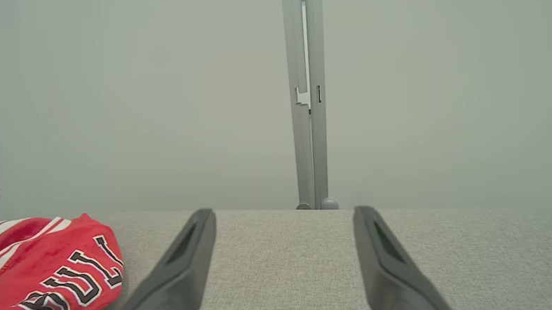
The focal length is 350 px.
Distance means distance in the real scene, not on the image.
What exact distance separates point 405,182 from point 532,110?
272 mm

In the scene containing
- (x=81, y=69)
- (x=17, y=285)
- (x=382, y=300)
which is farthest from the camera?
(x=81, y=69)

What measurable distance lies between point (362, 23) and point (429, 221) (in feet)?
1.392

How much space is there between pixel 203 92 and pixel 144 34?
0.174 metres

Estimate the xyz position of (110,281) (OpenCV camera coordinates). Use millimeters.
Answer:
(-156, 119, 311)

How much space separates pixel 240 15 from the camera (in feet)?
2.381

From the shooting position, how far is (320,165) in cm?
79.7

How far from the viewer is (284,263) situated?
0.364m

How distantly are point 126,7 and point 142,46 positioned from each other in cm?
8.3

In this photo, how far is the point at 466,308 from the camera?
0.925 feet

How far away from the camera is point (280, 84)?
75.1cm

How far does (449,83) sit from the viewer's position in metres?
0.693

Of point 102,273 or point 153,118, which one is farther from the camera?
point 153,118

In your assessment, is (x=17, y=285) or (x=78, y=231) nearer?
(x=17, y=285)

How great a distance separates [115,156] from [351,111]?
595mm

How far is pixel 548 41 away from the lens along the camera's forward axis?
63.8cm

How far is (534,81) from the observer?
66.0 cm

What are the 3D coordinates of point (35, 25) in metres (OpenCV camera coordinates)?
(-0.563, -0.303, 0.815)

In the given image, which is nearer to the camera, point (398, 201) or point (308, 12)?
point (308, 12)

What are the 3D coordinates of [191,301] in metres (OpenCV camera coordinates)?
(-0.020, 0.036, 0.080)

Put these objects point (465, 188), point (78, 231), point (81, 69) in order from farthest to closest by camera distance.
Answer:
point (81, 69) → point (465, 188) → point (78, 231)

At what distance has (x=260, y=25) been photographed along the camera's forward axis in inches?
28.53

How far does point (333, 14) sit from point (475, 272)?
21.44 inches
